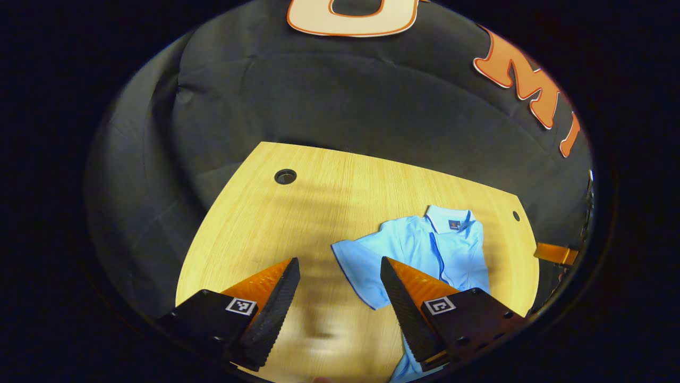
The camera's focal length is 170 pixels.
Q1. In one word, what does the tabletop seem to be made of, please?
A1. Wood

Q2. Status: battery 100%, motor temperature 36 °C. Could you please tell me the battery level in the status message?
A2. 100%

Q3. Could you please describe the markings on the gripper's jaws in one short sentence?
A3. Each jaw has a small black-and-white square marker on it.

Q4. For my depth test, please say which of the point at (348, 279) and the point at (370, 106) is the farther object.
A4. Farther: the point at (370, 106)

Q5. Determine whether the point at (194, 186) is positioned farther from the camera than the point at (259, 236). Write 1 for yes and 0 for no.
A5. 1

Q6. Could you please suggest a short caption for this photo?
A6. Gripper over a laid-out garment

